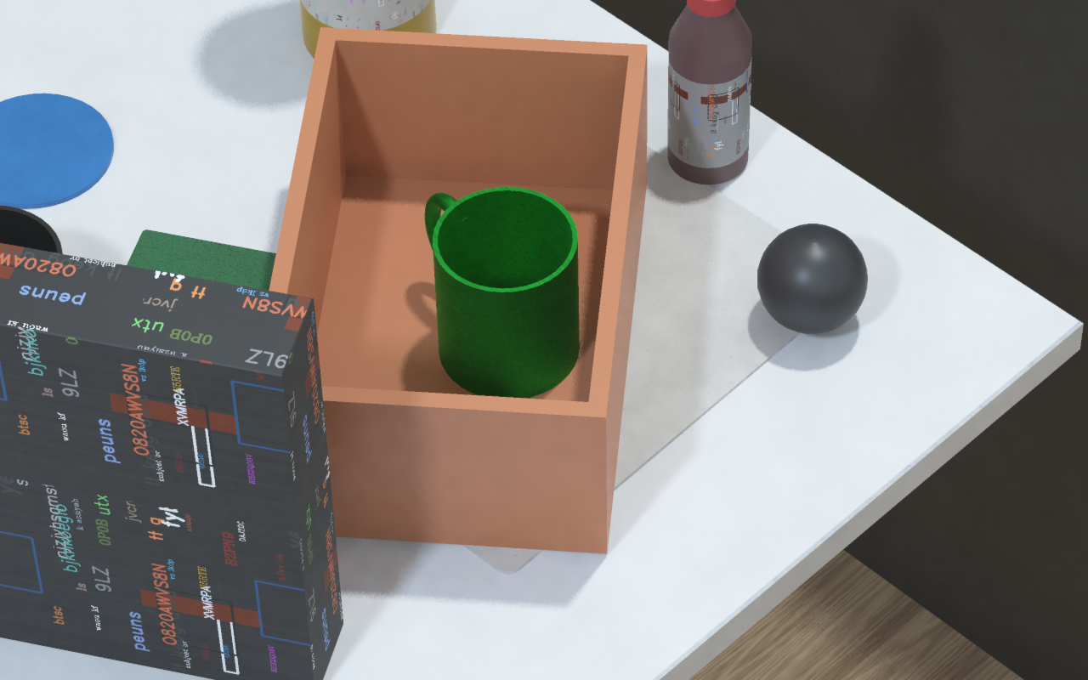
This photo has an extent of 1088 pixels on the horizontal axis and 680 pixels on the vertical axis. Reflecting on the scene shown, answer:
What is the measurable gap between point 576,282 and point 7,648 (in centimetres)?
39.4

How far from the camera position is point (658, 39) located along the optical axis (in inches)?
116.75

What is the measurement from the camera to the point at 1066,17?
258.1 centimetres

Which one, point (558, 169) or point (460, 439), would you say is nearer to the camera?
point (460, 439)

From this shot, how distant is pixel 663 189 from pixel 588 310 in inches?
4.57

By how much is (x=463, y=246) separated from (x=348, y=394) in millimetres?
189

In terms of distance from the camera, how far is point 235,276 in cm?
229.5

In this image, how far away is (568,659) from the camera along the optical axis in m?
2.128

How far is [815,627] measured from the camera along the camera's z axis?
3139 millimetres

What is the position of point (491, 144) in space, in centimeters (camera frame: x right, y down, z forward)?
(-3.3, -12.1, 234.8)

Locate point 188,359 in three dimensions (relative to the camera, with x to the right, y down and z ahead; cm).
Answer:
(-18.1, 1.0, 191.8)

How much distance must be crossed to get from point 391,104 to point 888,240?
0.319m

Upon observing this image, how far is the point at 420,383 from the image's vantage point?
2.261 m

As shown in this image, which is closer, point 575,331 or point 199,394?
point 199,394

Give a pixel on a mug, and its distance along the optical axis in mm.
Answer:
[505, 322], 2200 mm

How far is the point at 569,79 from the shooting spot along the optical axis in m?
2.299

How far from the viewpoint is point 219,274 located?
229.6 centimetres

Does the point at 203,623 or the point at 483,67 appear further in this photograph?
the point at 483,67
